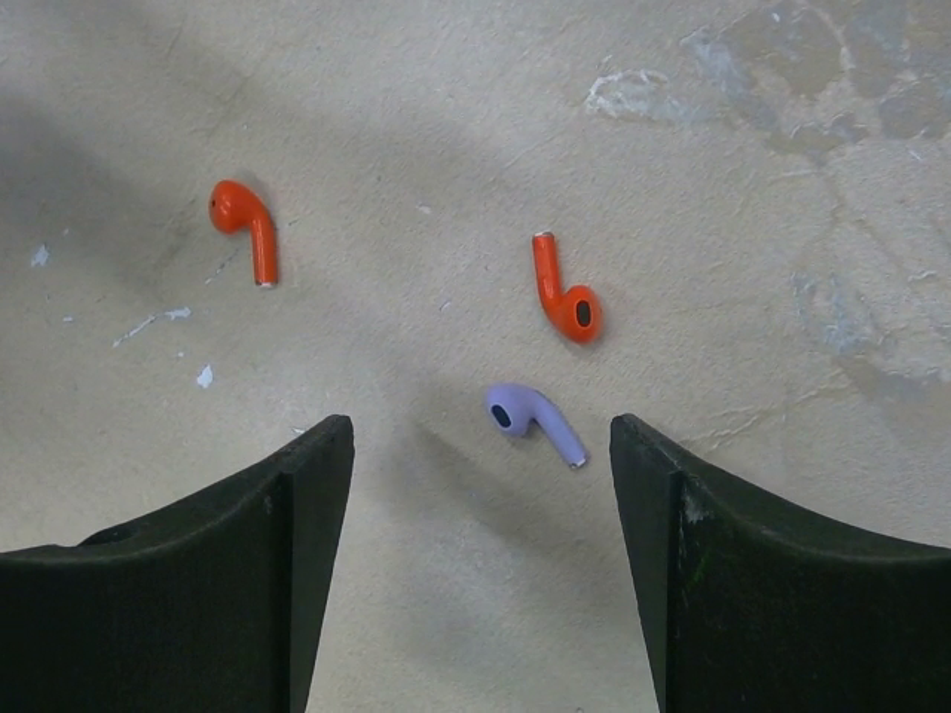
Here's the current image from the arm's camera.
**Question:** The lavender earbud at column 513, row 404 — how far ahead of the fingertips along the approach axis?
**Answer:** 1.2 centimetres.

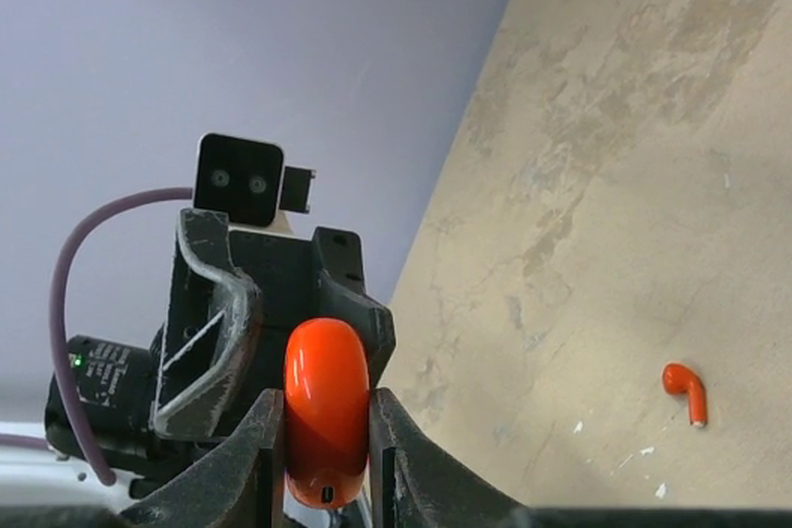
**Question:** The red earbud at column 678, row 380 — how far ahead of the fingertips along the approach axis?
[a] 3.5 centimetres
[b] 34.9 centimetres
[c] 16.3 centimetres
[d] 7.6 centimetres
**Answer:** [d] 7.6 centimetres

